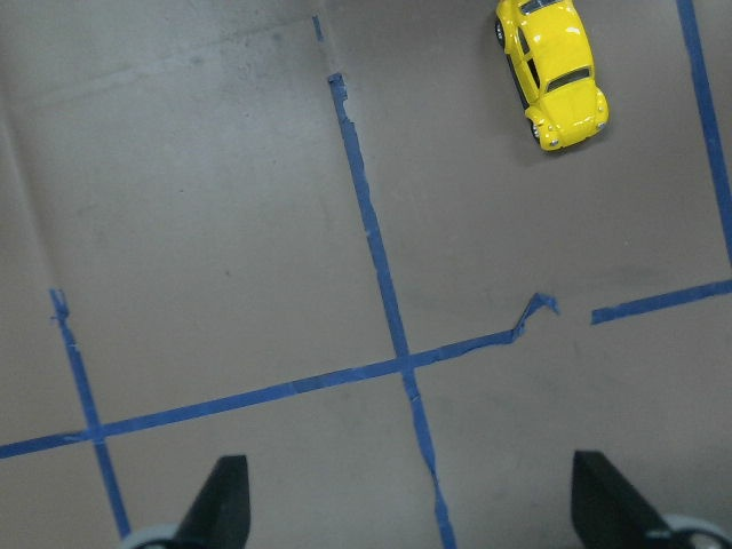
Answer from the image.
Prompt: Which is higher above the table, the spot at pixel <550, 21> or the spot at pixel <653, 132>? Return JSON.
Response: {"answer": "spot at pixel <550, 21>"}

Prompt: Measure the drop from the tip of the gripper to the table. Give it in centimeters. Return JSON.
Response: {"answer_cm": 22.4}

